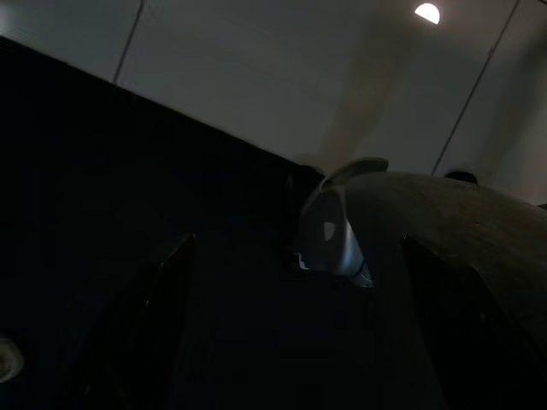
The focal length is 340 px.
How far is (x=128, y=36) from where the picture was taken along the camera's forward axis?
1.922ft

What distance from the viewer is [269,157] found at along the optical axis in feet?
2.09

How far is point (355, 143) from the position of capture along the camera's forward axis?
684mm

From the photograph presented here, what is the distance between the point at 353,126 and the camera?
26.68 inches

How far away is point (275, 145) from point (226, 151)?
9.9cm

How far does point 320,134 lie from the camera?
0.67m

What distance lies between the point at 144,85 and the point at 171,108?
0.192 ft

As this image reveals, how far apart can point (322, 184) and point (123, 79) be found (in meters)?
0.48

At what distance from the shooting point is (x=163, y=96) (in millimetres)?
617

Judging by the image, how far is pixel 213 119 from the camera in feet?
2.09

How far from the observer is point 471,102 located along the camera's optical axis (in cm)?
70.9

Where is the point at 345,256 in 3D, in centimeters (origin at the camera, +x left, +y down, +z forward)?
(-5.6, 4.0, 26.7)

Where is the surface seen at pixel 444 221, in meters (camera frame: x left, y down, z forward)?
(-0.061, 0.006, 0.121)

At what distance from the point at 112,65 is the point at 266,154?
1.012 ft

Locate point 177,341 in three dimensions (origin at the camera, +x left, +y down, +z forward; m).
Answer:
(0.026, 0.037, 0.092)

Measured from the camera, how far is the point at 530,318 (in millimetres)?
83
